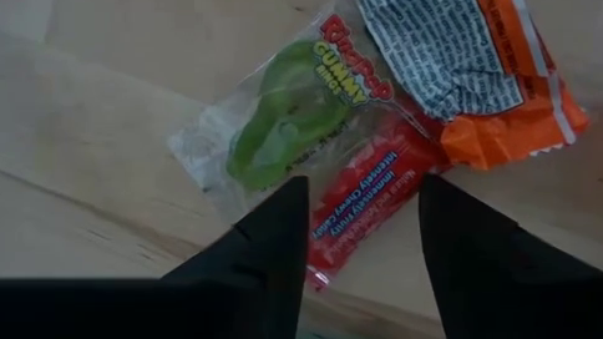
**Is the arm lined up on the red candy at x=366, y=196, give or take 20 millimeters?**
yes

